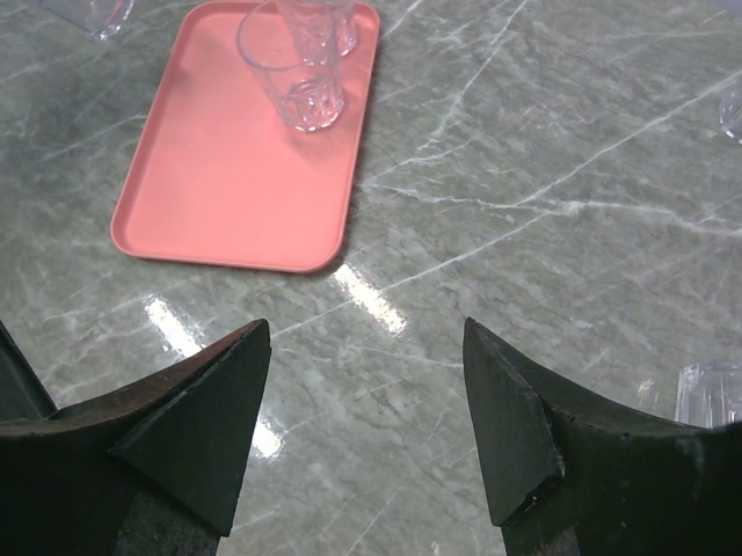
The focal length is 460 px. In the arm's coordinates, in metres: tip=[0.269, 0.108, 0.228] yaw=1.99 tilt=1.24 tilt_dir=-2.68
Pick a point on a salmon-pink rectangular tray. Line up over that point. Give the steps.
Salmon-pink rectangular tray: pixel (230, 188)
Spot straight below the gripper: (405, 398)
Offset right in the picture ≈ -0.165 m
Offset up in the picture ≈ 0.193 m
Picture right, in the arm's axes = (cos(yaw), sin(yaw)) = (cos(1.99), sin(1.99)) = (-0.407, 0.913)
Picture up, in the arm's axes = (-sin(yaw), cos(yaw)) = (-0.913, -0.407)
Move = offset right * picture right + offset up * picture up = -0.165 * (-0.407, 0.913) + 0.193 * (-0.913, -0.407) = (-0.109, -0.229) m
Target = tip + move = (0.269, 0.108) + (-0.109, -0.229) = (0.160, -0.121) m
Distance to move = sqrt((-0.109)^2 + (-0.229)^2) = 0.254 m
Already lined up (within 0.02 m)? 0.254 >= 0.02, so no
